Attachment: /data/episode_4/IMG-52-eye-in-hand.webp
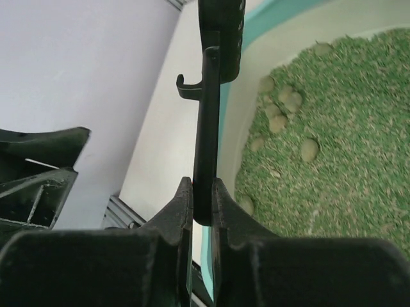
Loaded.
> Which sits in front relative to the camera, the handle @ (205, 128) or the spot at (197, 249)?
The handle @ (205, 128) is closer.
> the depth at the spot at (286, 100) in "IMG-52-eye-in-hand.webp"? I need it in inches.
Depth: 17.4 inches.
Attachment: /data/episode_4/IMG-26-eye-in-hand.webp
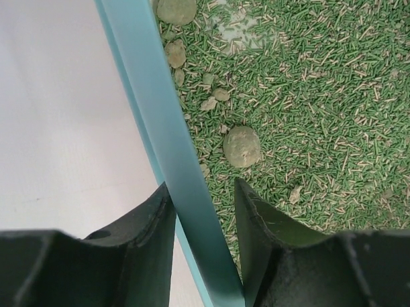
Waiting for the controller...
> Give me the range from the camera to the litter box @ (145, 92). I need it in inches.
It's 3.8 inches away.
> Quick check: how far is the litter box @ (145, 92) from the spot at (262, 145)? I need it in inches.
About 6.4 inches.
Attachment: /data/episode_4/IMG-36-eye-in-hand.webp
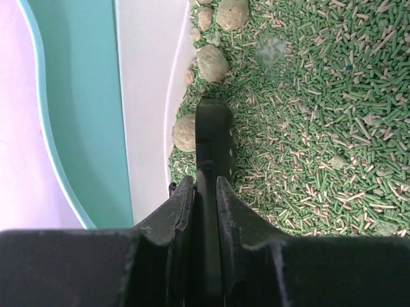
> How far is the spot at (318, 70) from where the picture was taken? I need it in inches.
That's 6.5 inches.
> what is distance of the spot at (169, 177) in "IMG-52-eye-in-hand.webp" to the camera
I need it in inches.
Roughly 26.5 inches.
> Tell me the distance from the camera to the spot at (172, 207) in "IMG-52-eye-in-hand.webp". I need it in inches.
I'd estimate 4.0 inches.
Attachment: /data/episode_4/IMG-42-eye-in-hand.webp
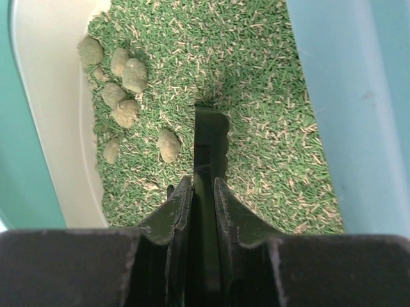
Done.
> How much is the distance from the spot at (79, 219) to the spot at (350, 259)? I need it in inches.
About 12.4 inches apart.
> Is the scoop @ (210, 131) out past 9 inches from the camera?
no
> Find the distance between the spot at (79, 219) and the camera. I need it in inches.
Roughly 11.5 inches from the viewpoint.
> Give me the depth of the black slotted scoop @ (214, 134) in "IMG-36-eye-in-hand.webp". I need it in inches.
Depth: 7.0 inches.
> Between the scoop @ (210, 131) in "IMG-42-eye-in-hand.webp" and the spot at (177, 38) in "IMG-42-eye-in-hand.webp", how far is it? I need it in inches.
Looks like 5.0 inches.
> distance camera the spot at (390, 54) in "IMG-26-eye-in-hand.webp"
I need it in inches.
Roughly 9.0 inches from the viewpoint.
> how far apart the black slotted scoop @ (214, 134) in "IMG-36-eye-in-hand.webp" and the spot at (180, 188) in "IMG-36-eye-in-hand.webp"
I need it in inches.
2.4 inches or so.
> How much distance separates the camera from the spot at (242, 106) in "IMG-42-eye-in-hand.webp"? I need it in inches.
I'd estimate 9.1 inches.
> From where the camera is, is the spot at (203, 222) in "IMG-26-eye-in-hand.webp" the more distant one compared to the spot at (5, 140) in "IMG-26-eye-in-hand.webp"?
no
